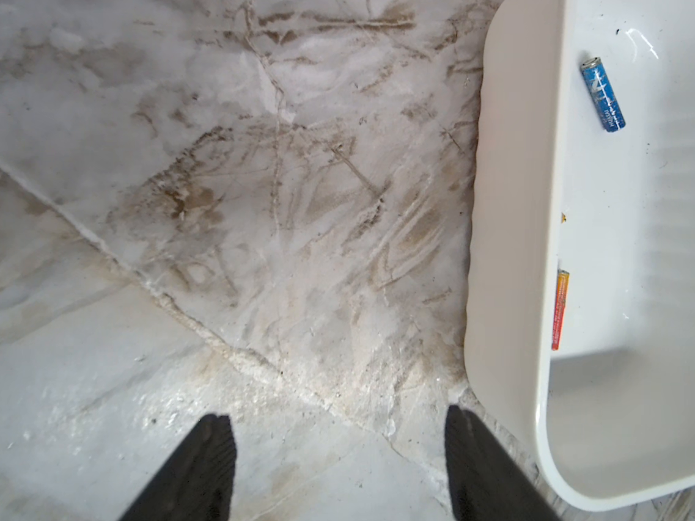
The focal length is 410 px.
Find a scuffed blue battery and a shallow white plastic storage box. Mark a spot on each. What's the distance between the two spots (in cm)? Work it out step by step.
Scuffed blue battery: at (598, 84), depth ≈ 24.1 cm
Shallow white plastic storage box: at (651, 209), depth ≈ 26.3 cm
Difference across the image ≈ 8.3 cm
Depth difference = 26.3 - 24.1 = 2.2 cm
Total distance = sqrt(difference across the image^2 + depth difference^2) = sqrt(8.3^2 + 2.2^2) = 8.6 cm
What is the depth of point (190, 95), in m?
0.173
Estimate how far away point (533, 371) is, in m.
0.162
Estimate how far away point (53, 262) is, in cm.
15.8
